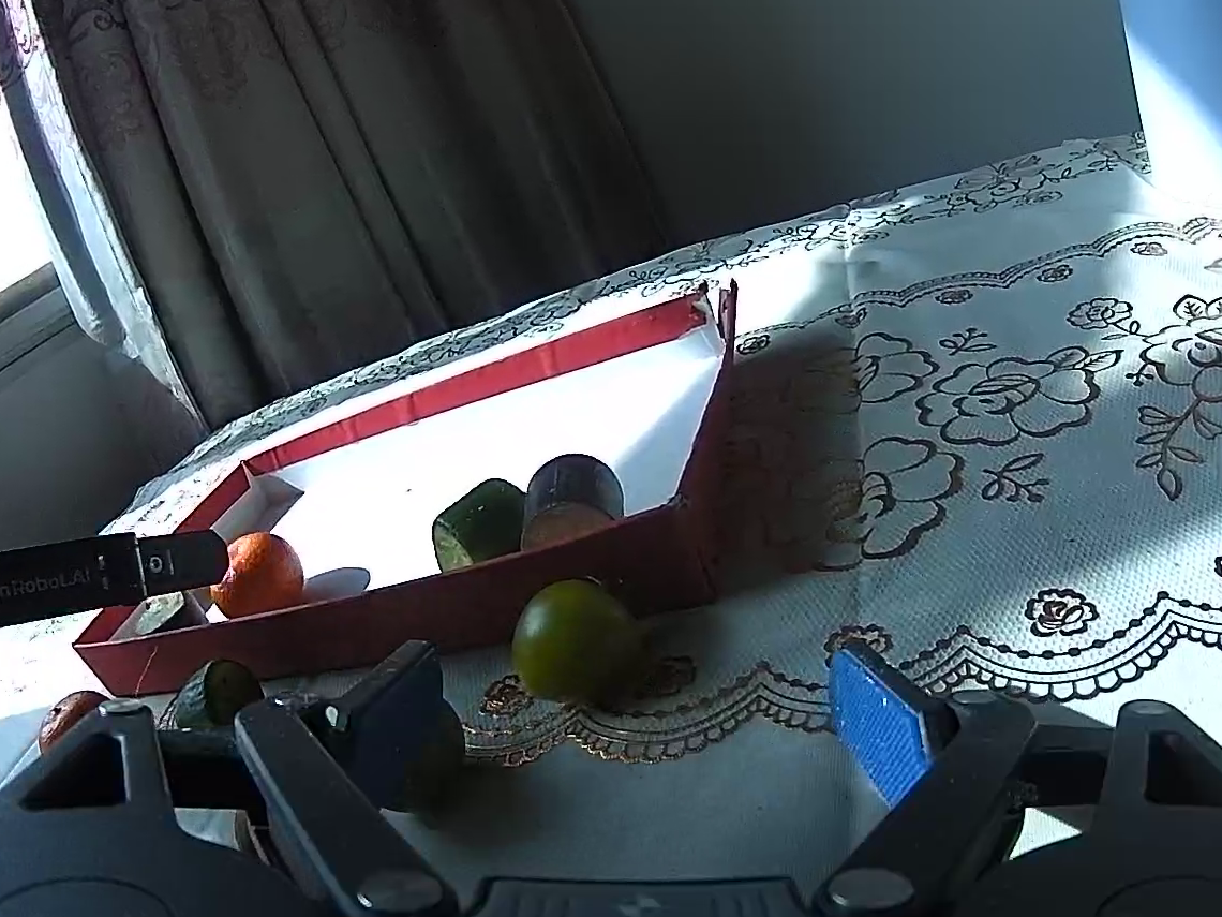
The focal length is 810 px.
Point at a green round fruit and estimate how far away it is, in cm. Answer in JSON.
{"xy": [576, 637], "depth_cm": 20.8}
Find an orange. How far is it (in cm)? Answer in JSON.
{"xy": [266, 579], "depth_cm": 31.9}
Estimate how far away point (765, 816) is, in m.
0.162
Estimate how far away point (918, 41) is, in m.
1.007
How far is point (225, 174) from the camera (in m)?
0.806
